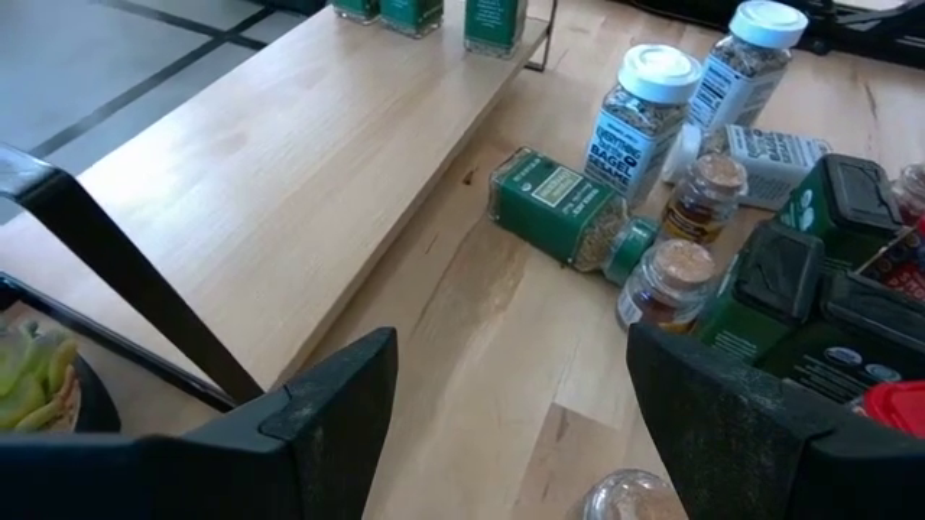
- After a vertical flip (top swapped with bottom), which half of the image would the green jar at pixel 856,348 be in, left or right?
- Right
- If you stood behind the camera looking the way it points, which hand would be on the side of the green-lidded jar at pixel 840,208: left or right?
- Right
- Pushing the green jar at pixel 856,348 rightward: does that bring it nearer the image centre?
- No
- If a waterline drawn on the image rose steadily from its bottom edge, which of the green jar at pixel 856,348 or the green-lidded jar at pixel 840,208 would it reach first?
- The green jar
